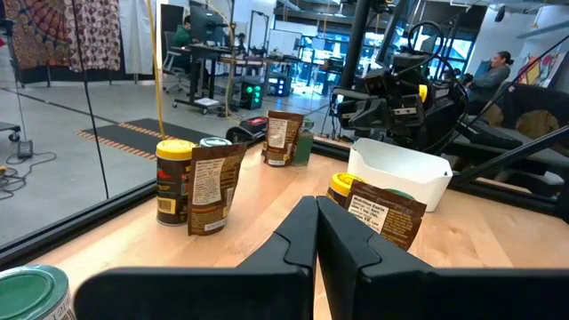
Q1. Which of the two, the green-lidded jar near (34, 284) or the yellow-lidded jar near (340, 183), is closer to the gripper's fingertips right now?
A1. the green-lidded jar

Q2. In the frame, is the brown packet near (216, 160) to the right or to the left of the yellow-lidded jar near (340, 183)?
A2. left

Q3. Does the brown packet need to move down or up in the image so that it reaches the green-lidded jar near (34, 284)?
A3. down

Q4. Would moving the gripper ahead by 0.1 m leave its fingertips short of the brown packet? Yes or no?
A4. yes

